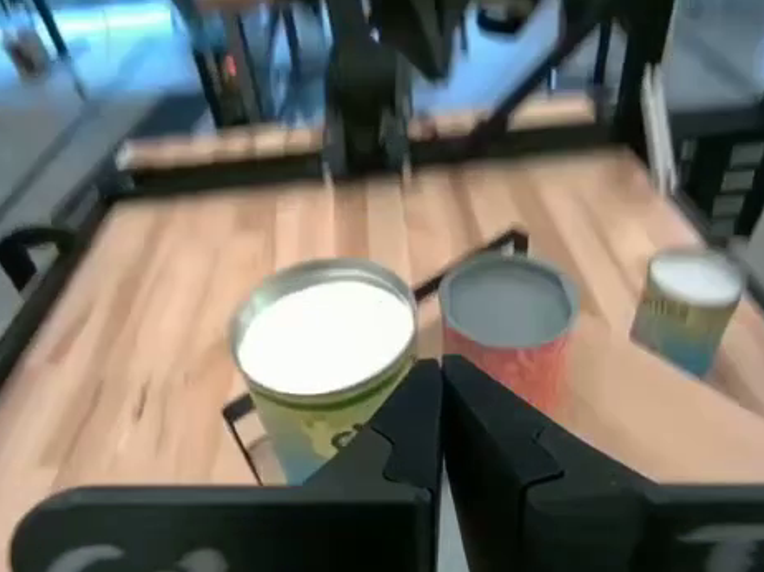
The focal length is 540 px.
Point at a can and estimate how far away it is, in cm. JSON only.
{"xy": [324, 321], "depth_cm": 19.4}
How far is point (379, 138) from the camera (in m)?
0.726
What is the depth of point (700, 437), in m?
0.251
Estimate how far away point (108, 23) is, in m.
4.298
